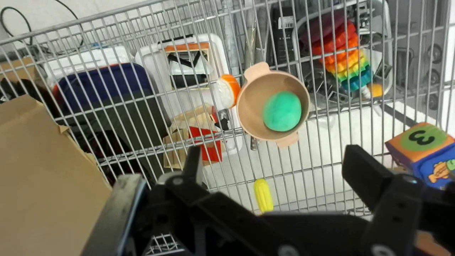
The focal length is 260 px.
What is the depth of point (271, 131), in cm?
46.2
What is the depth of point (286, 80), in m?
0.42
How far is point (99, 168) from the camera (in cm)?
53.8
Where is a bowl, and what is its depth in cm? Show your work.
Pixel: (251, 106)
Edge pixels: (256, 138), (286, 72)
Size in pixels = √((286 - 256)² + (138 - 72)²) = 72 px
Real size ≈ 12.0 cm
Depth = focal length · real size / size in pixels = 260 · 12.0 / 72 = 43.3 cm
